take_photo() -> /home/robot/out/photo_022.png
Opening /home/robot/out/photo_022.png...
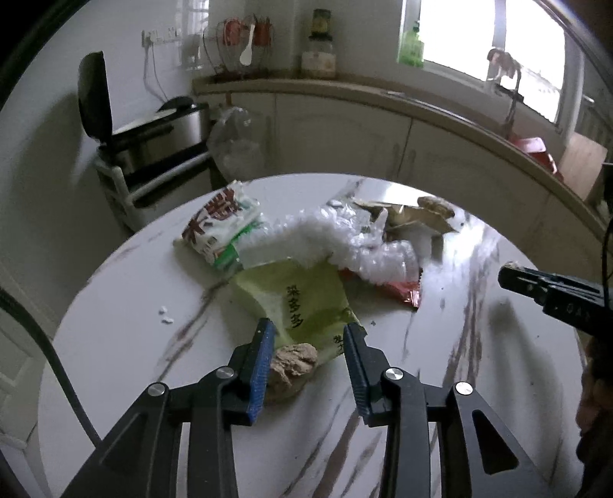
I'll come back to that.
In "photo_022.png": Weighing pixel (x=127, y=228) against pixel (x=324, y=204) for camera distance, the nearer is pixel (x=324, y=204).
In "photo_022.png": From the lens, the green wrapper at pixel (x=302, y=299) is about 6.7 in away.
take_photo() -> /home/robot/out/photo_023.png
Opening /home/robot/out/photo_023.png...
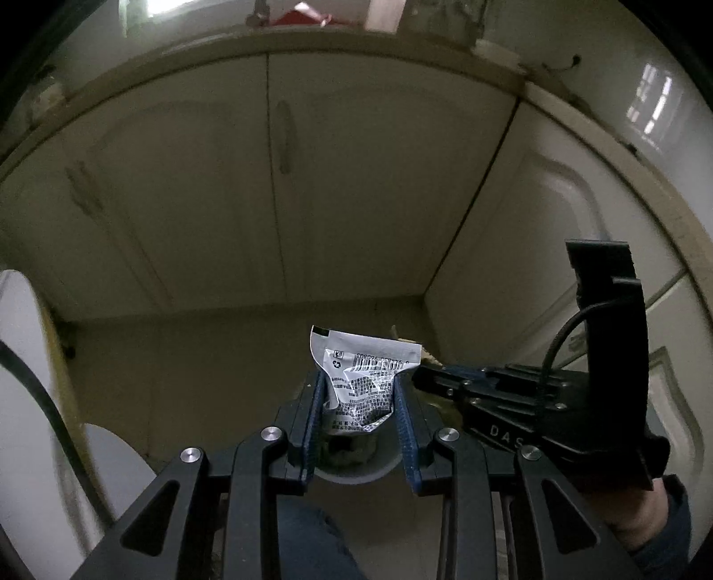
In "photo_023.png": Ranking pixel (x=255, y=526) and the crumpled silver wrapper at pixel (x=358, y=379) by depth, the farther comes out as the crumpled silver wrapper at pixel (x=358, y=379).
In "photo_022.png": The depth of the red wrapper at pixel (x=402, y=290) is 7.4 in.
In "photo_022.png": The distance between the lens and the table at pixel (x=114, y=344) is 5.8 in.
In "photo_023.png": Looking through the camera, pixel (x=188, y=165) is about 15.8 in away.
